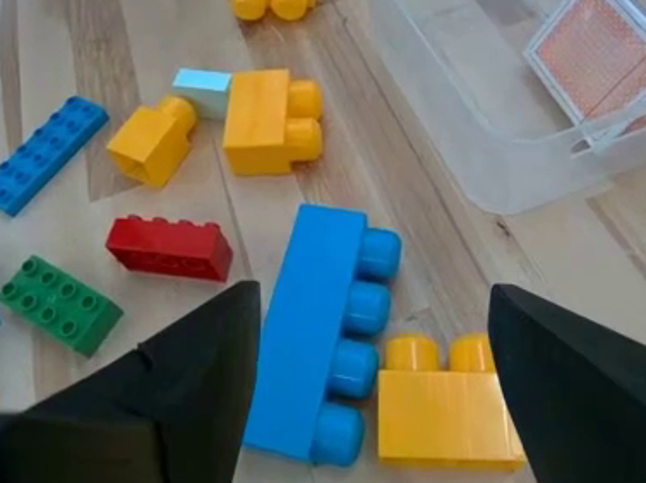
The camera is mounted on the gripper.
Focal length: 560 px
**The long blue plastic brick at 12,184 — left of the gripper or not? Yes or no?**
Yes.

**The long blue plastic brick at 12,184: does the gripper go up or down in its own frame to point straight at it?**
To aim directly at the long blue plastic brick at 12,184, the end effector must shift, in its own frame, down.

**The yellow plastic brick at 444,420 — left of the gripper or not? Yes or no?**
No.

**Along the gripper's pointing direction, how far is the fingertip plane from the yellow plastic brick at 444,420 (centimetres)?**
Something like 10.2 cm.

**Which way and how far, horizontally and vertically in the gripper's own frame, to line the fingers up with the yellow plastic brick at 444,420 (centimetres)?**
In the gripper's frame, pointing the fingers straight at the yellow plastic brick at 444,420 calls for a shift of 4.3 cm right and 11.8 cm down.

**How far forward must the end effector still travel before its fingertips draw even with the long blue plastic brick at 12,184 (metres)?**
The long blue plastic brick at 12,184 is 0.255 m ahead.

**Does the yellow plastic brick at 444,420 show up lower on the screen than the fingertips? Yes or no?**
Yes.

